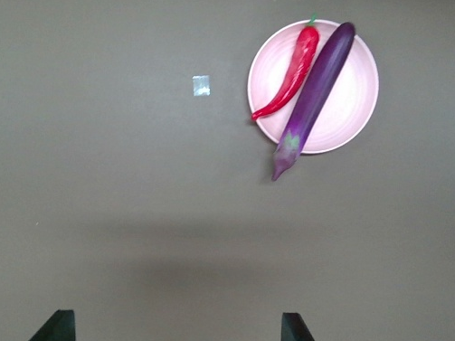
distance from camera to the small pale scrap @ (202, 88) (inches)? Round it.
22

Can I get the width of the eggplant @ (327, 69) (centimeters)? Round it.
4

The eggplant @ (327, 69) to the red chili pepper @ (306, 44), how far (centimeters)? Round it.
5

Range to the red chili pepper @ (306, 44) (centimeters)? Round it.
51

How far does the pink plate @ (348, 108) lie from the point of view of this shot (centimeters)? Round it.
54

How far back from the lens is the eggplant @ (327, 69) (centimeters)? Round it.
50

